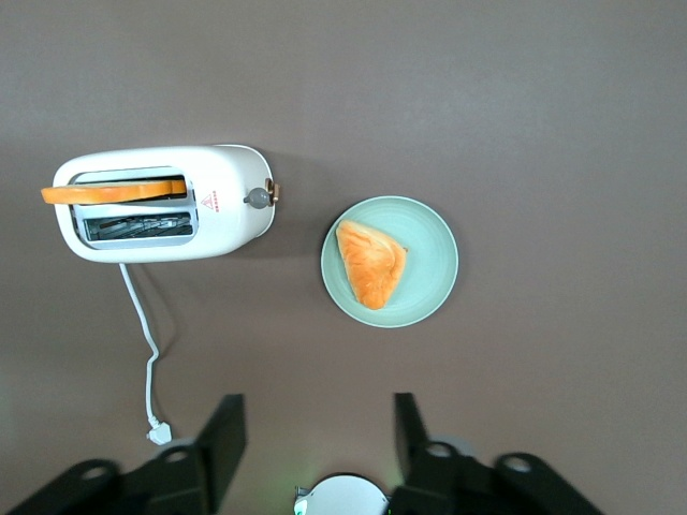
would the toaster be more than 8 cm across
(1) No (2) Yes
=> 2
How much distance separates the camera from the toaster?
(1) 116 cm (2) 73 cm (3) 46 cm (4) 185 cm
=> 3
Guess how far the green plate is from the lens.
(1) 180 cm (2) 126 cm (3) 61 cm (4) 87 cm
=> 3
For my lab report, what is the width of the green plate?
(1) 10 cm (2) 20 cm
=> 2
